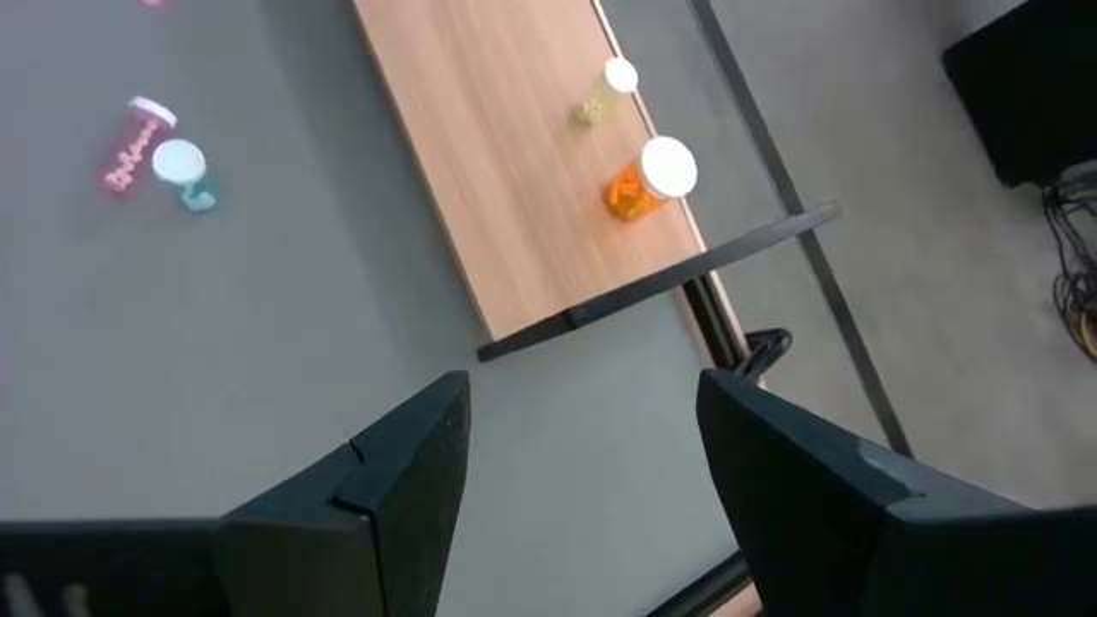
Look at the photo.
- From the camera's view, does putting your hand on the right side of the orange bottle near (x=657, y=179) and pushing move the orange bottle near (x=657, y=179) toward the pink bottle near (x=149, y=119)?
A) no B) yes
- B)
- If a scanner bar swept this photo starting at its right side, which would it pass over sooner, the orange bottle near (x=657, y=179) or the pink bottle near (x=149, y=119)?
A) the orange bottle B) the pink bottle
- A)
